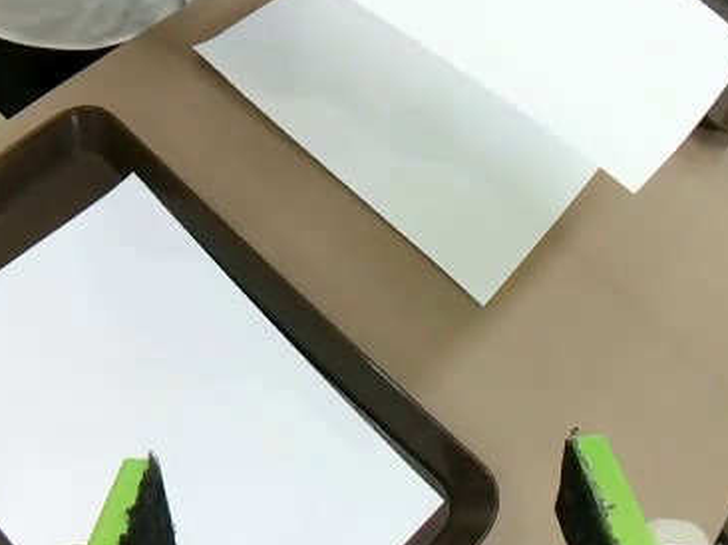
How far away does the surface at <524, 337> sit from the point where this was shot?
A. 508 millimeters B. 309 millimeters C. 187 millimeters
A. 508 millimeters
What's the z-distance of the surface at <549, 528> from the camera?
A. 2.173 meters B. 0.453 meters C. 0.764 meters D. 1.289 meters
B. 0.453 meters
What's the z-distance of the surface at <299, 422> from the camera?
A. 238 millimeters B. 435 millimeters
B. 435 millimeters
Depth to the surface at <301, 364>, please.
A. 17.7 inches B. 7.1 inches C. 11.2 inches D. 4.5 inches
A. 17.7 inches
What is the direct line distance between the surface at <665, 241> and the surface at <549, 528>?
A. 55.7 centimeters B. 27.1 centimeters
B. 27.1 centimeters
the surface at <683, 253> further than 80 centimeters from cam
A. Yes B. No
B. No
